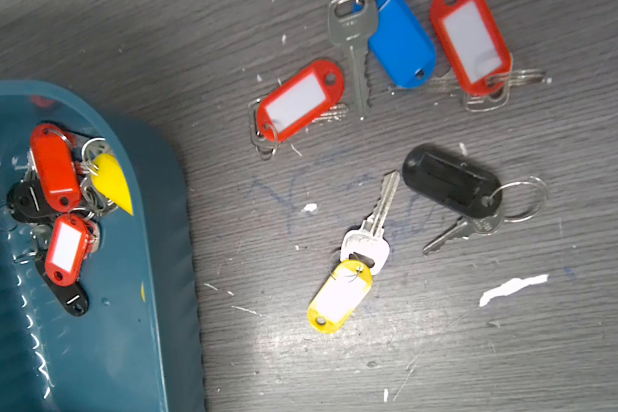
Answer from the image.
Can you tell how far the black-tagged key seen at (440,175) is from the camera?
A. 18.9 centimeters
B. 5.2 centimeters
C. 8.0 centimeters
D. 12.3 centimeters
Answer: A
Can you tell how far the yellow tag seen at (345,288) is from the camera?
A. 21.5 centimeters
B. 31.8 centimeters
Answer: A
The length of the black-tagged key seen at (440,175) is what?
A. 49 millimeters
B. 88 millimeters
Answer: A
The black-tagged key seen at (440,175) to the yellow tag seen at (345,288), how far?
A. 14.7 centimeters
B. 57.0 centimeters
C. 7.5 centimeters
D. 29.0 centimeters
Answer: C
